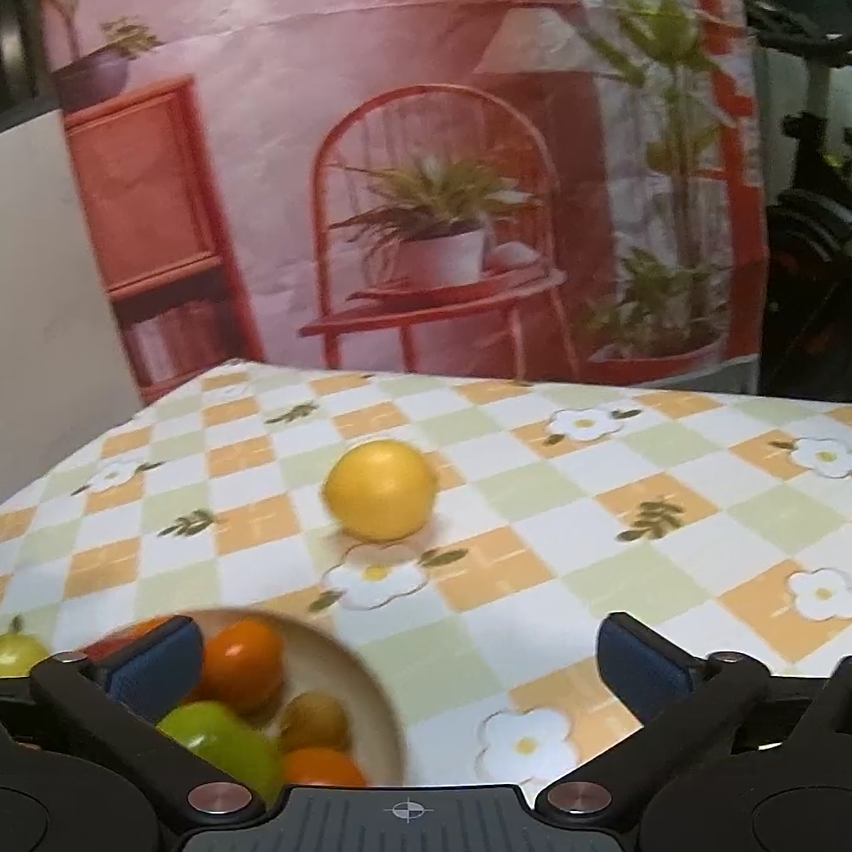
Planning a pinch grasp on the lemon near [380, 502]: how wide is it in centimetres?
roughly 6.4 centimetres
what depth is the bowl near [376, 710] at
Give it in centimetres.
roughly 21.9 centimetres
What's the distance to the checked tablecloth near [675, 559] from the camera position in centimetres?
roughly 29.0 centimetres
Measure the straight-line distance from the lemon near [380, 502] to the green fruit near [221, 739]. Give it in centimetres.
roughly 17.8 centimetres
How much is the distance from the checked tablecloth near [675, 559] to the bowl near [376, 710] in centimetres?
roughly 17.2 centimetres
